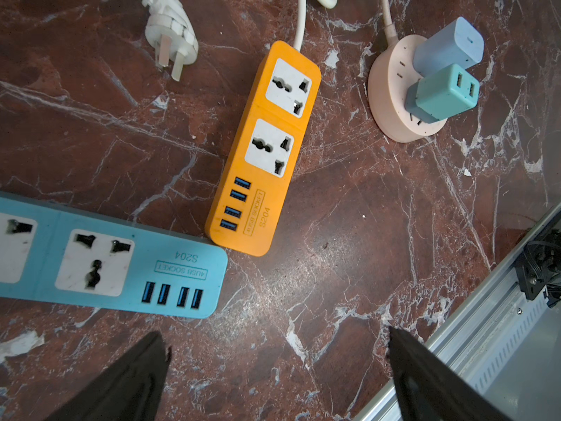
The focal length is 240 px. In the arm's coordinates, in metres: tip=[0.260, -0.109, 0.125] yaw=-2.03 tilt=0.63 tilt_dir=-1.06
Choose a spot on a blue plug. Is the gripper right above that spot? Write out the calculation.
Blue plug: at (448, 45)
Where the gripper would land: (225, 277)
Error right in the image ≈ 0.190 m
Error up in the image ≈ 0.197 m
Image right, in the arm's axes = (cos(yaw), sin(yaw)) = (cos(-2.03), sin(-2.03)) = (-0.443, -0.896)
Image up, in the arm's axes = (-sin(yaw), cos(yaw)) = (0.896, -0.443)
Move = error right × image right + error up × image up = 0.190 × (-0.443, -0.896) + 0.197 × (0.896, -0.443) = (0.092, -0.258) m
Target = tip + move = (0.260, -0.109) + (0.092, -0.258) = (0.352, -0.367) m
Distance to move = √(0.092² + (-0.258)²) = 0.274 m
Lined up (within 0.02 m)? 0.274 ≥ 0.02, so no
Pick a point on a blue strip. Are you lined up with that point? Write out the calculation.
Blue strip: at (80, 251)
Where the gripper would land: (225, 277)
Error right in the image ≈ -0.092 m
Error up in the image ≈ 0.029 m
Image right, in the arm's axes = (cos(yaw), sin(yaw)) = (cos(-2.03), sin(-2.03)) = (-0.443, -0.896)
Image up, in the arm's axes = (-sin(yaw), cos(yaw)) = (0.896, -0.443)
Move = error right × image right + error up × image up = -0.092 × (-0.443, -0.896) + 0.029 × (0.896, -0.443) = (0.067, 0.070) m
Target = tip + move = (0.260, -0.109) + (0.067, 0.070) = (0.327, -0.039) m
Distance to move = √(0.067² + 0.070²) = 0.097 m
Lined up (within 0.02 m)? 0.097 ≥ 0.02, so no
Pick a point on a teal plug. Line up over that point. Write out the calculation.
Teal plug: at (442, 91)
Where the gripper would land: (225, 277)
Error right in the image ≈ 0.176 m
Error up in the image ≈ 0.153 m
Image right, in the arm's axes = (cos(yaw), sin(yaw)) = (cos(-2.03), sin(-2.03)) = (-0.443, -0.896)
Image up, in the arm's axes = (-sin(yaw), cos(yaw)) = (0.896, -0.443)
Move = error right × image right + error up × image up = 0.176 × (-0.443, -0.896) + 0.153 × (0.896, -0.443) = (0.059, -0.225) m
Target = tip + move = (0.260, -0.109) + (0.059, -0.225) = (0.319, -0.334) m
Distance to move = √(0.059² + (-0.225)²) = 0.233 m
Lined up before moving (within 0.02 m)? 0.233 ≥ 0.02, so no
